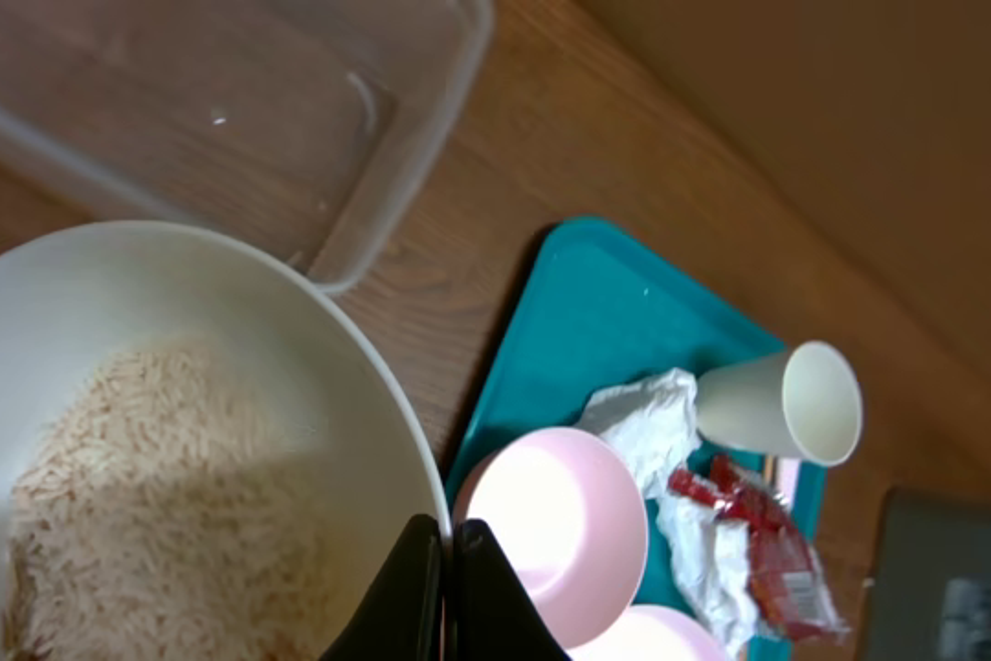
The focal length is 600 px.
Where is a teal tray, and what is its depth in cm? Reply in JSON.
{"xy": [615, 322], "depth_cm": 42.5}
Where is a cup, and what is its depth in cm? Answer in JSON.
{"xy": [779, 403], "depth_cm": 36.2}
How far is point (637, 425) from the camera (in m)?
0.380
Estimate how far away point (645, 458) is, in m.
0.385
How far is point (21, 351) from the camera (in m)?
0.123
